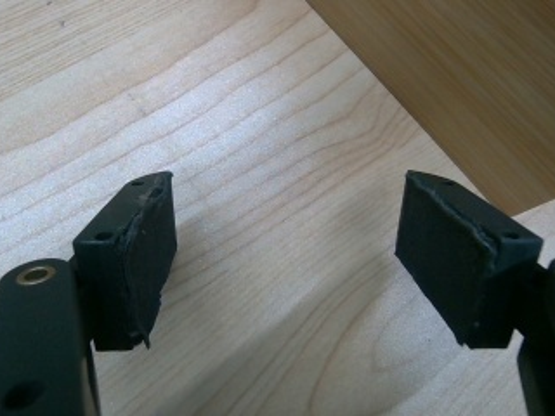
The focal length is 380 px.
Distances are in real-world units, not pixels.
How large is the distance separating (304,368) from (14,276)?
0.07 meters

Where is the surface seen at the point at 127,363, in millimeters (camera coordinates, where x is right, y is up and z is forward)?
(-39, -40, 96)

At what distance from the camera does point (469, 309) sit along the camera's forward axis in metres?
0.07

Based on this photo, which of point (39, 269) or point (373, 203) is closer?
point (39, 269)

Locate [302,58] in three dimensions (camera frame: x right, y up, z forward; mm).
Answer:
(9, 52, 131)

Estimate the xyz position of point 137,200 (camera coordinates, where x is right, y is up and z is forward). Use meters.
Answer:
(-0.030, 0.002, 0.080)

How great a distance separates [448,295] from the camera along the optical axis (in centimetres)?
8.1

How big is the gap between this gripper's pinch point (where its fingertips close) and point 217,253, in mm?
25

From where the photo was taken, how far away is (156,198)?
8.3cm

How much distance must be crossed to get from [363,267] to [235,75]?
75 millimetres

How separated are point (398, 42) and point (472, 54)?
0.03m

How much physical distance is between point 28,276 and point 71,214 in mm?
44

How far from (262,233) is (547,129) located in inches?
2.99

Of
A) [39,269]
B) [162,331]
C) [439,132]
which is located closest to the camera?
[39,269]

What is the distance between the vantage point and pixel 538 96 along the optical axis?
90 mm

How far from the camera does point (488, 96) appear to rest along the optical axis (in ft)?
0.33

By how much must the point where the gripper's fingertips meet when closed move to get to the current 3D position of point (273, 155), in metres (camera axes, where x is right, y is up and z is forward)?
(-0.002, 0.012, 0.011)

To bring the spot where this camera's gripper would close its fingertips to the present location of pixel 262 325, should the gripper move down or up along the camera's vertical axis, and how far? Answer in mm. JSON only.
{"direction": "down", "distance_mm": 36}

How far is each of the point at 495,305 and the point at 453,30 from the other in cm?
6.9

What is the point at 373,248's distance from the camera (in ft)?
0.37

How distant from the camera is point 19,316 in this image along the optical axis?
5.5cm

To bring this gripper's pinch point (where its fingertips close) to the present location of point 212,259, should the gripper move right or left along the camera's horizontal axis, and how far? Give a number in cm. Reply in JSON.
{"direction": "left", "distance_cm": 1.9}

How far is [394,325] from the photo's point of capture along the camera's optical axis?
0.348 feet

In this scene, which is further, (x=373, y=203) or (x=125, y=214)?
(x=373, y=203)

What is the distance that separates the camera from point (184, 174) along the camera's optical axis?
113 millimetres

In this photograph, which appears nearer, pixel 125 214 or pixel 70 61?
pixel 125 214

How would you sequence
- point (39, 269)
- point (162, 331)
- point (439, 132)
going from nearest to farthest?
point (39, 269) → point (162, 331) → point (439, 132)
